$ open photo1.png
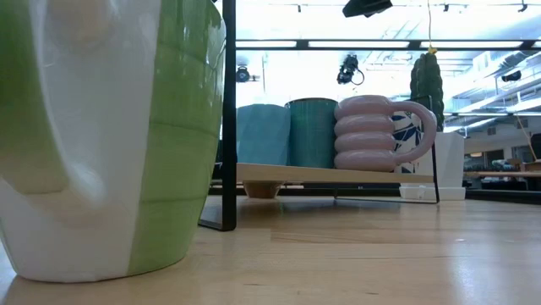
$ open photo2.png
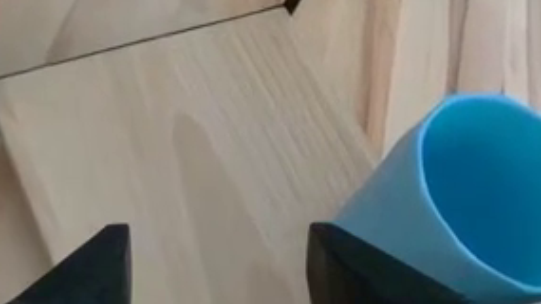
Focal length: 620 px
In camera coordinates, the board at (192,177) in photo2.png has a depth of 0.326 m.
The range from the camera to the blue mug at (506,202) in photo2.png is 0.327 m.
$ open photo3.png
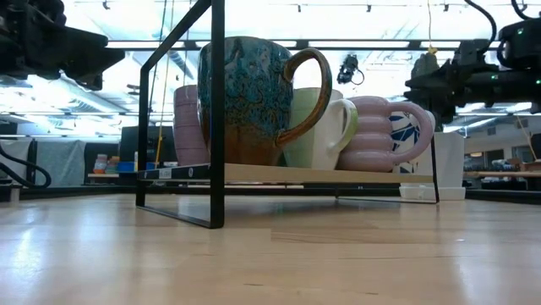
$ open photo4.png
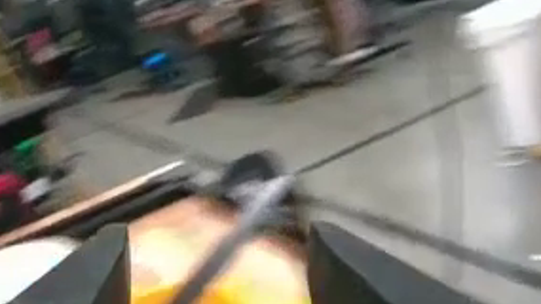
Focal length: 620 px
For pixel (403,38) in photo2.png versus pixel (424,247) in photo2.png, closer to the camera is pixel (424,247) in photo2.png.
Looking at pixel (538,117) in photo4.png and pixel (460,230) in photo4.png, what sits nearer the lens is pixel (460,230) in photo4.png.
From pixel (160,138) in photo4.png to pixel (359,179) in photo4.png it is 2.174 m.
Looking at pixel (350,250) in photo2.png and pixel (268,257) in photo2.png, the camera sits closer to pixel (350,250) in photo2.png.
